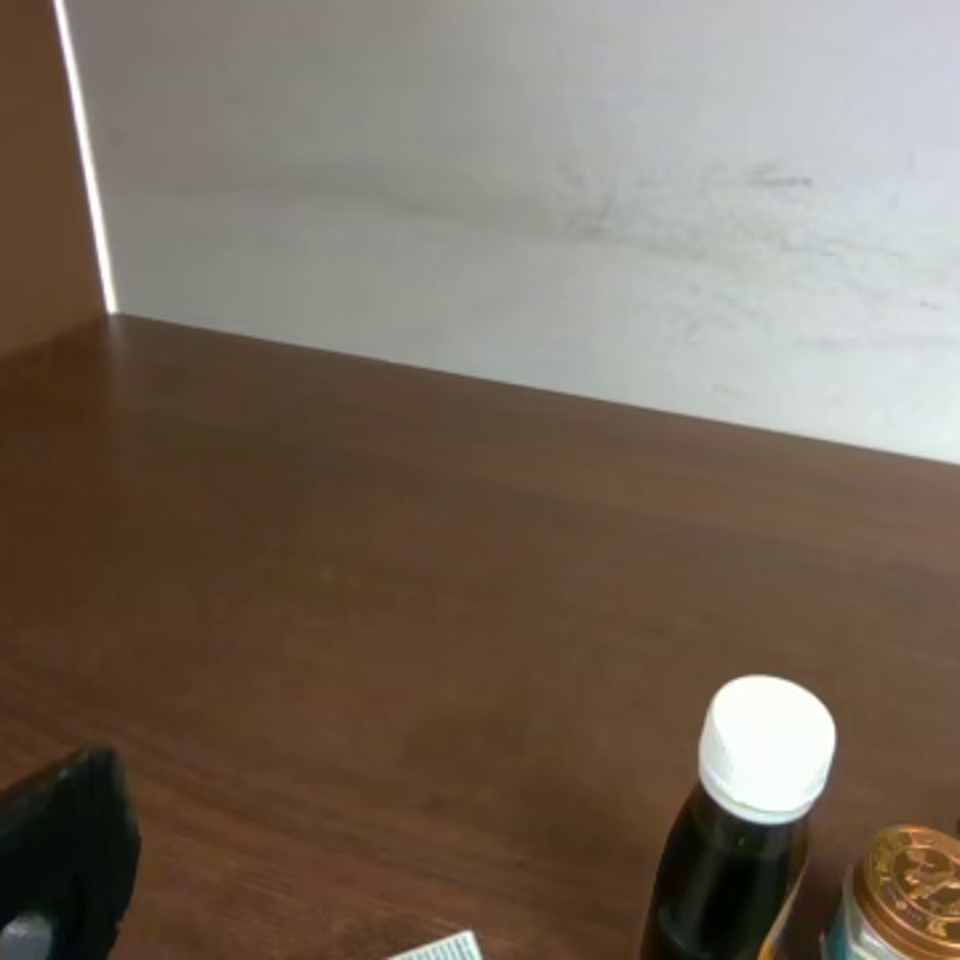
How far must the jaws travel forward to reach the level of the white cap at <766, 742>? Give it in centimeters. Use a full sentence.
The gripper's remaining advance to be level with the white cap at <766, 742> is 8.2 cm.
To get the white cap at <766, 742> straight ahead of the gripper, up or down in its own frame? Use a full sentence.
To aim directly at the white cap at <766, 742>, the end effector must shift, in its own frame, down.
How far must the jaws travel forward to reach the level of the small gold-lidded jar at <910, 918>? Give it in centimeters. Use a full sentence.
The gripper's remaining advance to be level with the small gold-lidded jar at <910, 918> is 8.2 cm.
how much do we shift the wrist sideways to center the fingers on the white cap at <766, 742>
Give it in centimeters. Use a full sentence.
Seen from the wrist camera, the white cap at <766, 742> is offset from the fingertips by 4.8 cm to the right.
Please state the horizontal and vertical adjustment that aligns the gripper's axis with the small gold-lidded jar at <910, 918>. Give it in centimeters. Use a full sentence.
To line the gripper up with the small gold-lidded jar at <910, 918> in its own frame, it should move 9.3 cm to the right and 13.1 cm down.
